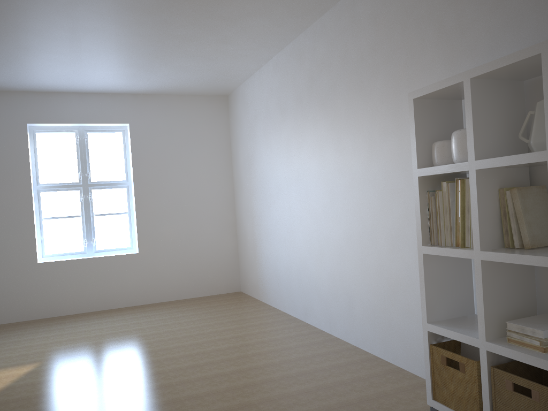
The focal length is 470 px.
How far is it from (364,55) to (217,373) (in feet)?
8.47

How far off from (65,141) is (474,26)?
5.27 meters

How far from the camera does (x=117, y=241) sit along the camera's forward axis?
253 inches

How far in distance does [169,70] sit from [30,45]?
1468 millimetres

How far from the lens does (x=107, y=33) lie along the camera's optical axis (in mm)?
4125

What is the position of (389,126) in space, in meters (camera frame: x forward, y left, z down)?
(3.28, -0.80, -0.60)

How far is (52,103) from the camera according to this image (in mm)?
5905

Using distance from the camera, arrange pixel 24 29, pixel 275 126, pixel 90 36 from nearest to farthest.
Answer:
pixel 24 29
pixel 90 36
pixel 275 126

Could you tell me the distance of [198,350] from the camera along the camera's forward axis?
4.08 m

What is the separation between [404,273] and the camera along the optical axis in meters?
3.24

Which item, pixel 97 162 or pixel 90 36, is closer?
pixel 90 36

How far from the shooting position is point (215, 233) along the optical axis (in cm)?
666

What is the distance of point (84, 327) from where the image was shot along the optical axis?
5215mm

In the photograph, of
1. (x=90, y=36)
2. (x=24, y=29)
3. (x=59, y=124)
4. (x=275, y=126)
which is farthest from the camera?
(x=59, y=124)

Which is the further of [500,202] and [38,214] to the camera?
[38,214]

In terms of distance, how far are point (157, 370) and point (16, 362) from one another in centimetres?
141

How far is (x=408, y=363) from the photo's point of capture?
3273 millimetres

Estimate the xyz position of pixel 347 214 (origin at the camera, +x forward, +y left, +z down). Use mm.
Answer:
(3889, -603, 15)

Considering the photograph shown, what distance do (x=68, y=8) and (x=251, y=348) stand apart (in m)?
3.05

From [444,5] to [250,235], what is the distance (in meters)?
4.01

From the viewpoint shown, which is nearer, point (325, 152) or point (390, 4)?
point (390, 4)

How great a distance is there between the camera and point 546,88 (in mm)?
1783

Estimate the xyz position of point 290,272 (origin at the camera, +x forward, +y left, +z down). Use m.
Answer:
(5.08, -0.17, 0.63)
